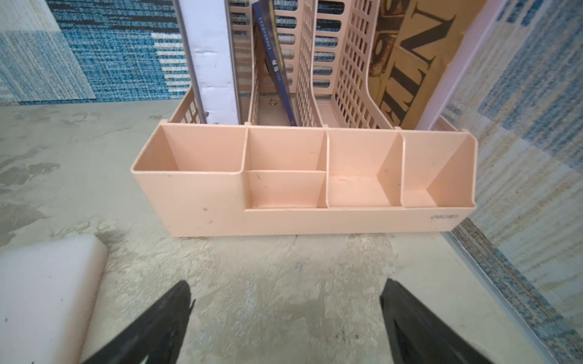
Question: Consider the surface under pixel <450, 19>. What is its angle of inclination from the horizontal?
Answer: 90°.

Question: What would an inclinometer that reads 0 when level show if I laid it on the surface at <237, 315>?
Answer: 0°.

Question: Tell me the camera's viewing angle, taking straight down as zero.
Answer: 45°.

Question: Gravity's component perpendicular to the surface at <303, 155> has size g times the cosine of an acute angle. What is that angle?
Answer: 89°.

